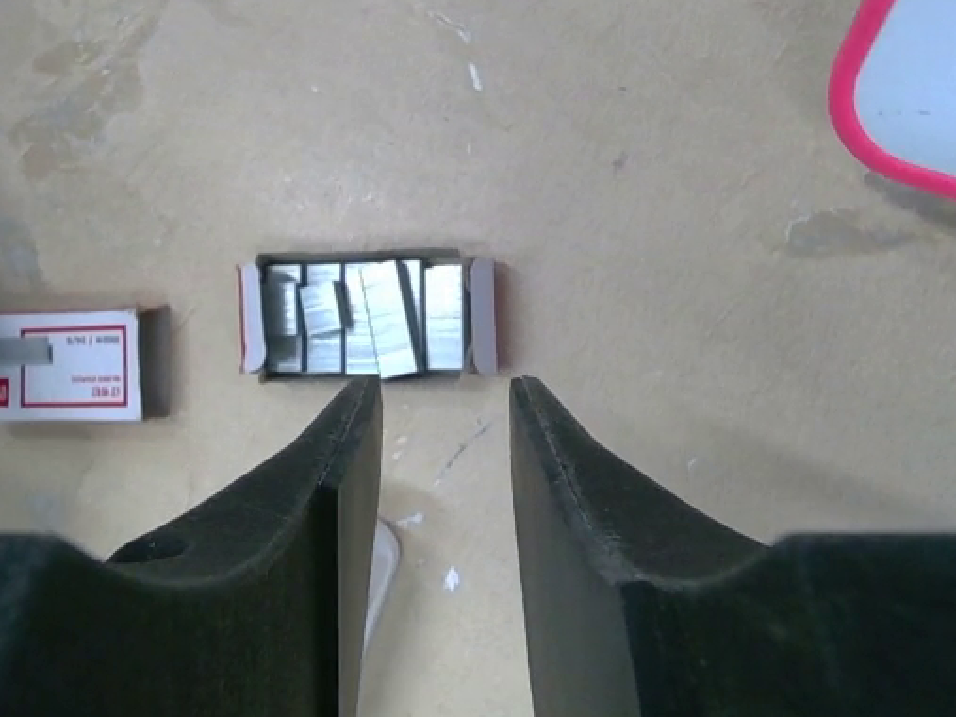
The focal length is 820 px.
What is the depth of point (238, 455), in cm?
27.2
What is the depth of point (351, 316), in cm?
25.4
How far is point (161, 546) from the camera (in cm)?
7.4
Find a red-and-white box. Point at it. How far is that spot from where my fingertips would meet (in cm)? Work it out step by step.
Where the fingertips would meet: pixel (443, 393), depth ≈ 15.0 cm
Red-and-white box: pixel (57, 363), depth ≈ 27.3 cm
Ahead = object depth - fingertip depth = 27.3 - 15.0 = 12.3 cm
Right of the fingertips ≈ -13.1 cm
Down from the fingertips ≈ 0.3 cm
Straight-line distance = sqrt(ahead^2 + right^2 + down^2) = sqrt(12.3^2 + (-13.1)^2 + 0.3^2) = 18.0 cm
